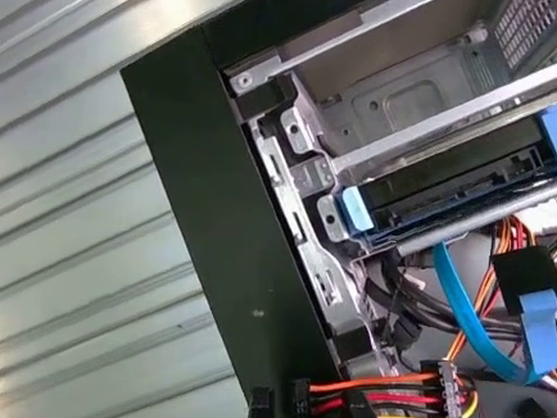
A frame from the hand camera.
Camera-to-surface at <176, 294> range? Write numbers in words. Answer: Three hundred seventy-five millimetres
Camera distance of the surface at <339, 305>? Write numbers in words. Answer: One hundred seventy-seven millimetres
From where this photo was taken, how far away is the surface at <430, 392>? Write numbers in words. Answer: One hundred sixty-eight millimetres
Guess how far the surface at <34, 71> is from the lens. Write numbers in words. Answer: Three hundred ninety-nine millimetres
From where this photo was taken, how far away is the surface at <333, 368>? Write numbers in words. Answer: One hundred seventy-three millimetres
distance camera the surface at <50, 292>
Write numbers in words. Answer: Three hundred ninety-six millimetres
